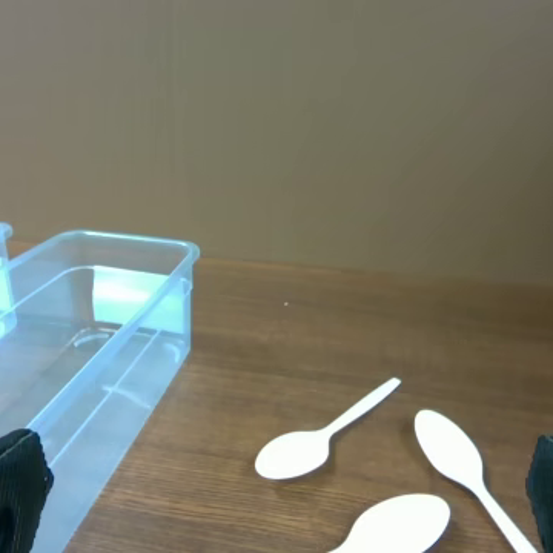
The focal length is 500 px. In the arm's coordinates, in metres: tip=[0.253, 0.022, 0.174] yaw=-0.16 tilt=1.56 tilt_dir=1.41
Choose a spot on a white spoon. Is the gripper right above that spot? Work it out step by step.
White spoon: at (294, 453)
Spot straight below the gripper: below the picture
Error right in the picture ~ 0.012 m
Error up in the picture ~ 0.184 m
Picture right, in the arm's axes = (cos(yaw), sin(yaw)) = (cos(-0.16), sin(-0.16)) = (0.987, -0.159)
Picture up, in the arm's axes = (-sin(yaw), cos(yaw)) = (0.159, 0.987)
Move = error right * picture right + error up * picture up = 0.012 * (0.987, -0.159) + 0.184 * (0.159, 0.987) = (0.041, 0.180) m
Target = tip + move = (0.253, 0.022) + (0.041, 0.180) = (0.294, 0.202) m
Length of the move = sqrt(0.041**2 + 0.180**2) = 0.185 m
Lined up (within 0.02 m)? 0.185 >= 0.02, so no
